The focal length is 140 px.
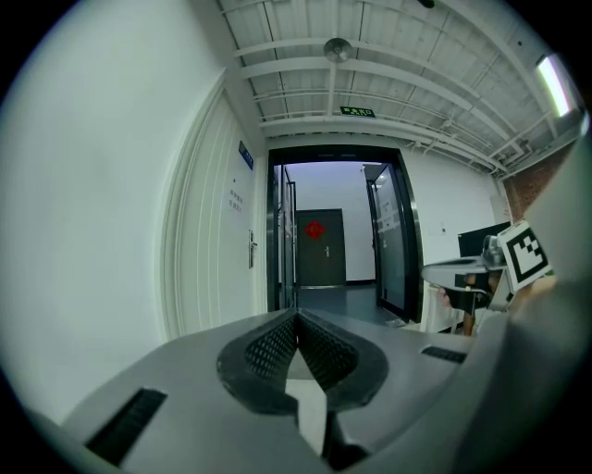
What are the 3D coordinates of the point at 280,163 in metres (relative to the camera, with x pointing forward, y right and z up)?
(1.812, -0.194, 1.040)

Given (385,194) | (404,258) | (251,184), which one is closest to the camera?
(251,184)

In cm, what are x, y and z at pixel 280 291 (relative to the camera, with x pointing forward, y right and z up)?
(156.5, -16.2, -62.4)

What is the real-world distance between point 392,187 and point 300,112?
1519mm

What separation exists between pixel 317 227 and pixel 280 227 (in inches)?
96.59

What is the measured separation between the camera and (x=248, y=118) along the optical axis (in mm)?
1031

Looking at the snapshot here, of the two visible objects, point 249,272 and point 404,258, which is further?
point 404,258

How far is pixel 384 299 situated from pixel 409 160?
6.881ft

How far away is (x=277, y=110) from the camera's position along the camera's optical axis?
133.5 centimetres

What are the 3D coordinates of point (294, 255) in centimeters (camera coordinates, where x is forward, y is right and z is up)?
(209.9, 0.0, -26.3)

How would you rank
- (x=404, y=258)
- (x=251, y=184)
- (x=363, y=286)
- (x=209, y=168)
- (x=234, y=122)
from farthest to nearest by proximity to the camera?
1. (x=363, y=286)
2. (x=404, y=258)
3. (x=251, y=184)
4. (x=234, y=122)
5. (x=209, y=168)

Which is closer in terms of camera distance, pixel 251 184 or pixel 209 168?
pixel 209 168

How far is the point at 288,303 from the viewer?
1.783 meters

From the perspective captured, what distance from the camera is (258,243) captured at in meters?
1.272

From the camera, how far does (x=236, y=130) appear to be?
2.850 ft

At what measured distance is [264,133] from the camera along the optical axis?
1472mm

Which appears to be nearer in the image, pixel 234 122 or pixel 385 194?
pixel 234 122

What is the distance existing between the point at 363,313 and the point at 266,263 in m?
1.593

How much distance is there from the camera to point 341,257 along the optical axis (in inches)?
149.39

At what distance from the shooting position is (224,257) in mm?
777

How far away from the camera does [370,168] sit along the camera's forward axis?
4128 millimetres

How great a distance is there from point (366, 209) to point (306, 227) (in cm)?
193.3

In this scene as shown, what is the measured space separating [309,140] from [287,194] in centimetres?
83.6
